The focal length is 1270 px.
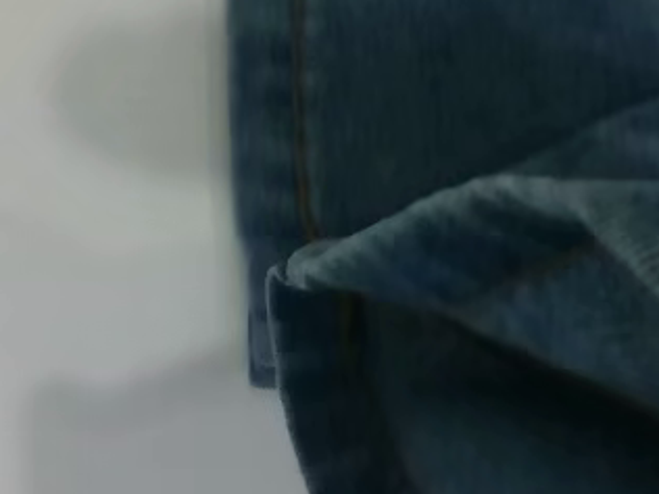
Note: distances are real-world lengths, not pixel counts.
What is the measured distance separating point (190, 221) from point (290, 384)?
1.57 inches

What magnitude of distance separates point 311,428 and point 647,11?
10.8 centimetres

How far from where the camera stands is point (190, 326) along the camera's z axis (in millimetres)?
263

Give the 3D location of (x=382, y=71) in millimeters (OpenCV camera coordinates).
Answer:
(11, -36, 259)

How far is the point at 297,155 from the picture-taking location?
0.260 meters

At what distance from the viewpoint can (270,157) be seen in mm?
261

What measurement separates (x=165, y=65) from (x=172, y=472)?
8.3 centimetres

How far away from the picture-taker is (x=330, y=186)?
0.259 m

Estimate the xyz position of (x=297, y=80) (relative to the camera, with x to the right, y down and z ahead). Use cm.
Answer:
(-0.7, -3.4, 26.0)

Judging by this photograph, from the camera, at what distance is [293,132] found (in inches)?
10.24

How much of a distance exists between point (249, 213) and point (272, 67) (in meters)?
0.030

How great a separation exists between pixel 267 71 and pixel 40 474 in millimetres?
93

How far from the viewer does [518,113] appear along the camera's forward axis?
0.257 meters

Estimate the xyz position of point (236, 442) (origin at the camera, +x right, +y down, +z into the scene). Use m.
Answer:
(-0.019, 0.040, 0.264)

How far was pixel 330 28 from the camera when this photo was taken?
25.9 cm

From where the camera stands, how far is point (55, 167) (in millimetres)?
260

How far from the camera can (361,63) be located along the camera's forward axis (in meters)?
0.259

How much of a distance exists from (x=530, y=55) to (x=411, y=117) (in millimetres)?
27
